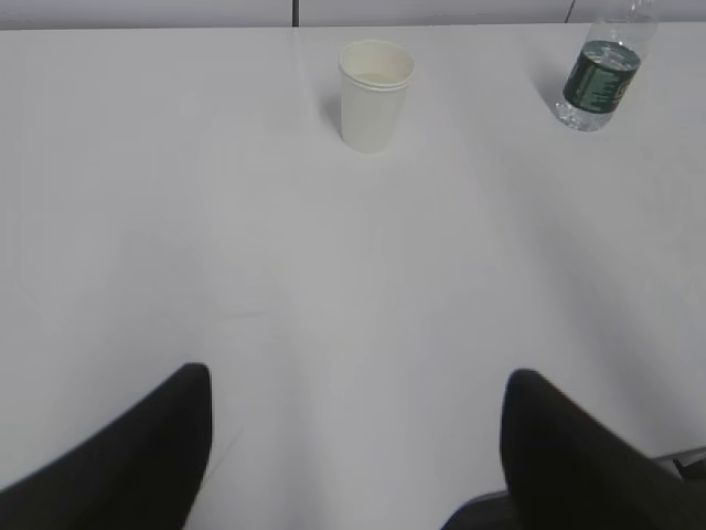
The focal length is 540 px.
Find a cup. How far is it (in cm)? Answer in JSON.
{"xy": [375, 93], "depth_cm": 46.9}
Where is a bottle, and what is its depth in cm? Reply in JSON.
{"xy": [598, 81], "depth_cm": 55.0}
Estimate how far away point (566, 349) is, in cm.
40.8
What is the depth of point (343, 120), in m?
0.523
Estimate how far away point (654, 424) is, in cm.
37.5
